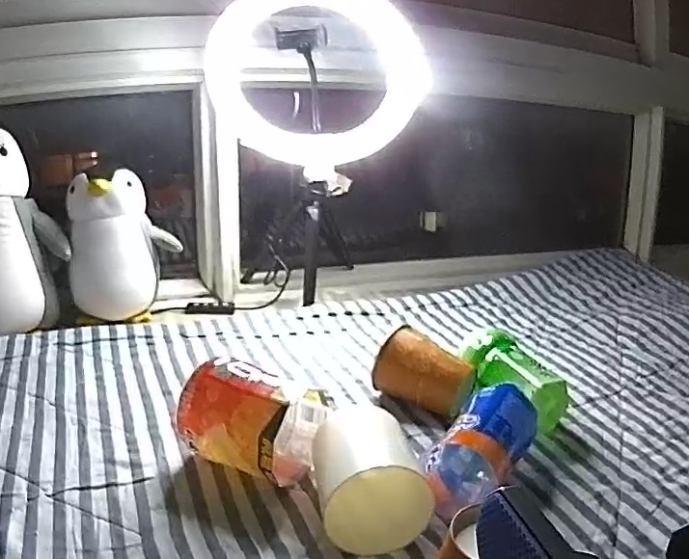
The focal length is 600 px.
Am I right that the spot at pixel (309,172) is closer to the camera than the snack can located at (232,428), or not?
No
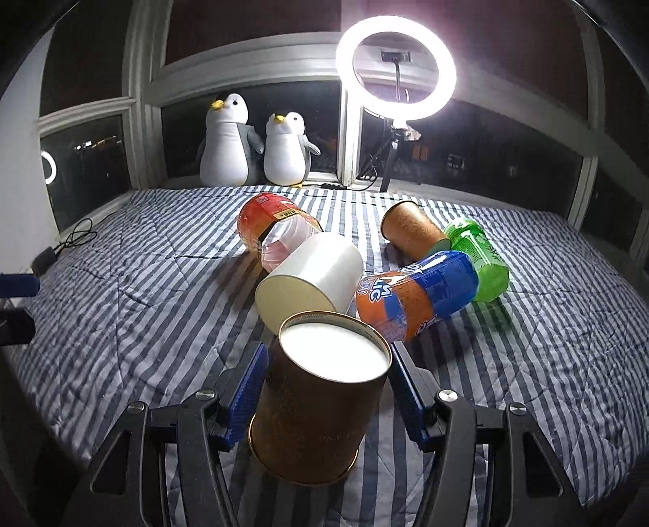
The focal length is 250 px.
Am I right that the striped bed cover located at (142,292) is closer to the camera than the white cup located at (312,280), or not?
No
